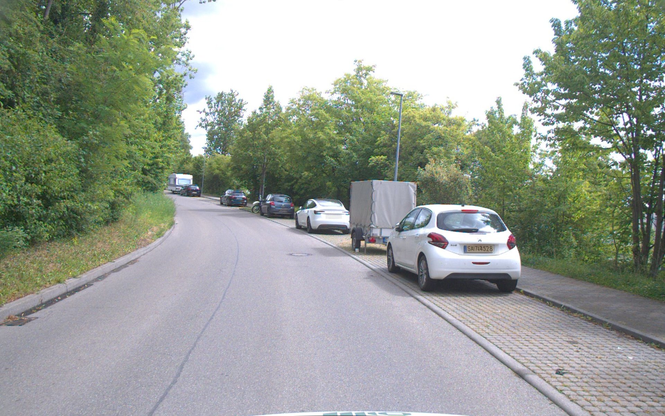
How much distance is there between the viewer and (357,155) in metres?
31.1

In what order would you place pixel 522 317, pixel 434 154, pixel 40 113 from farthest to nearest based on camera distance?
pixel 434 154, pixel 40 113, pixel 522 317

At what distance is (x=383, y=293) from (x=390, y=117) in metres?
22.5

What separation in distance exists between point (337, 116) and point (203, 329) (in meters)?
30.9

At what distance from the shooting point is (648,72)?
1146 cm

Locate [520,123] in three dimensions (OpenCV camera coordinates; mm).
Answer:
(6058, -2575, 18560)

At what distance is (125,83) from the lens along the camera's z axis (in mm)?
13833

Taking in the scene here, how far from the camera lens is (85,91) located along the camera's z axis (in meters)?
13.3

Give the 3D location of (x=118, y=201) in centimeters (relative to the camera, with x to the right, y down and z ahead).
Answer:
(-619, -7, 1580)

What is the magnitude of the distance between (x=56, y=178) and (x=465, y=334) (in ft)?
25.7

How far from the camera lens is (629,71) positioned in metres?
11.5

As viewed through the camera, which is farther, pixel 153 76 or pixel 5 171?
pixel 153 76

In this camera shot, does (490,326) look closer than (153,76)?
Yes

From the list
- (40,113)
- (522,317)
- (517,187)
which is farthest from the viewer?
(517,187)

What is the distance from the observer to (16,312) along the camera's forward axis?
738cm

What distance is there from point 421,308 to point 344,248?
29.8 ft

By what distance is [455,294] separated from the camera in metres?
9.45

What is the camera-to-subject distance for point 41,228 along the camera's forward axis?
10158 millimetres

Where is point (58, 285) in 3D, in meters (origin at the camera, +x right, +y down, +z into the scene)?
(-4.55, 1.26, 9.09)

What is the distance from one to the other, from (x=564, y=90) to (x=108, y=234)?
1208 cm

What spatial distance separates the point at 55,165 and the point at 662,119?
13307 millimetres

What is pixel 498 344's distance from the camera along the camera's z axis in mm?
6024
